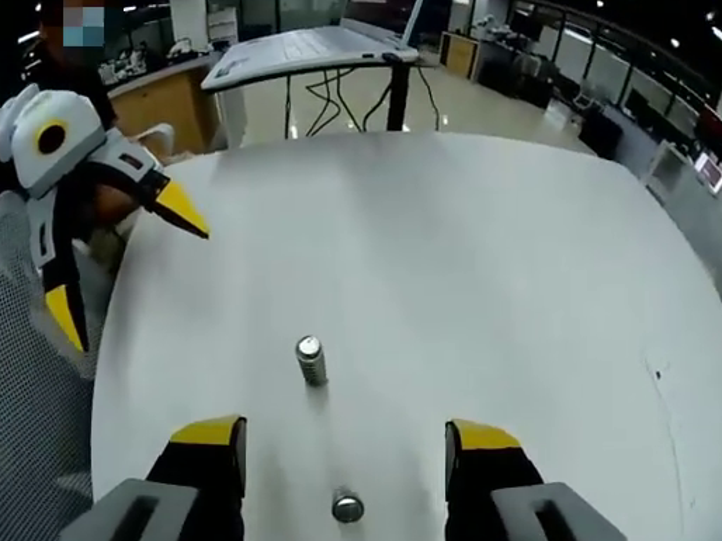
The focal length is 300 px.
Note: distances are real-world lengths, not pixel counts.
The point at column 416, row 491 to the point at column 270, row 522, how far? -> 9.9 cm.
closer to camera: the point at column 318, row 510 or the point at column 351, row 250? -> The point at column 318, row 510.
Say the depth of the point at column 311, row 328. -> 22.9 cm.
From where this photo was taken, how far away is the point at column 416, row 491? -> 15.4 cm.
